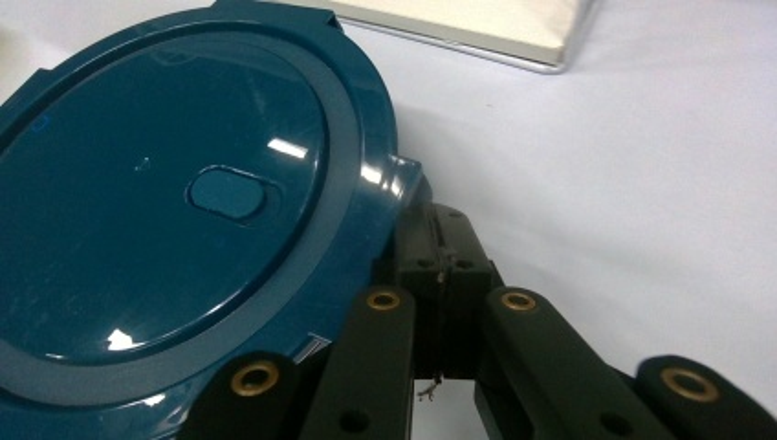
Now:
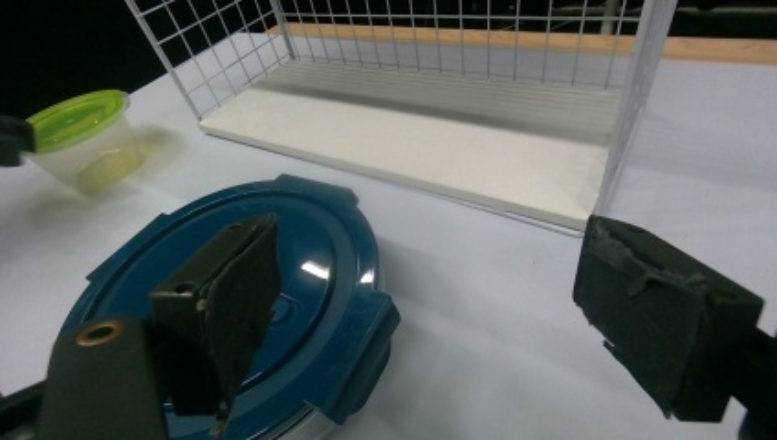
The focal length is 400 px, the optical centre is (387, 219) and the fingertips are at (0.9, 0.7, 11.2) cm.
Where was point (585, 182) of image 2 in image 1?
[560, 0]
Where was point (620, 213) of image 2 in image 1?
[600, 42]
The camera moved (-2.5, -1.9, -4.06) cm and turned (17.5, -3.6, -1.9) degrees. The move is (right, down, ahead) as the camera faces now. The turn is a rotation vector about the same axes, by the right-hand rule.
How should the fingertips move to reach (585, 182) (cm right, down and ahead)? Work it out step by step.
Match in image 1: (560, 0)
Lens distortion: small
Corrected for the turn = (560, 0) rotated by (-17.5, 3.6, 1.9) degrees = (575, 142)
Parallax in y = 142 - 182 = -40 px
Pixels from centre = 142 - 219 = -77 px
Depth = (focal length · move down - pixels from centre · move ahead) / parallax = (400 · (-1.9) - (-77) · (-4.06)) / (-40) = (-760 - 312.62) / (-40) = -1072.62 / (-40) = 26.8 cm
Right of the camera = (x - centre x) · depth / focal length = (585 - 387) · 26.8 / 400 = 13.3 cm
Down from the camera = (y - centre y) · depth / focal length = (182 - 219) · 26.8 / 400 = -2.5 cm
From the fingertips = (right, down, depth) - fingertips = (13.3, -2.5, 26.8) - (0.9, 0.7, 11.2) = (12.4, -3.2, 15.6) cm
If I closed now, would that point be between the fingertips? no
